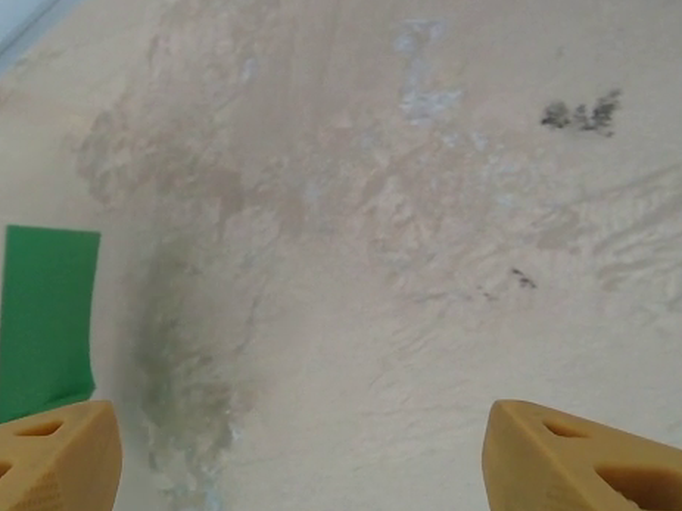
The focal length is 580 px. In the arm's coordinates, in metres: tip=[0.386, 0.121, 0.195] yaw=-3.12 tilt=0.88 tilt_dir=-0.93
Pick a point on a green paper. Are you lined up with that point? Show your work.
Green paper: pixel (46, 318)
Where the gripper would land if lowered vertically: (557, 375)
Gap right in the image ≈ -0.247 m
Gap up in the image ≈ 0.025 m
Image right, in the arm's axes = (cos(yaw), sin(yaw)) = (cos(-3.12), sin(-3.12)) = (-1.000, -0.022)
Image up, in the arm's axes = (-sin(yaw), cos(yaw)) = (0.022, -1.000)
Move = gap right × image right + gap up × image up = -0.247 × (-1.000, -0.022) + 0.025 × (0.022, -1.000) = (0.248, -0.020) m
New position = tip + move = (0.386, 0.121) + (0.248, -0.020) = (0.634, 0.101) m
Distance to move = √(0.248² + (-0.020)²) = 0.249 m
Lined up (within 0.02 m)? 0.249 ≥ 0.02, so no
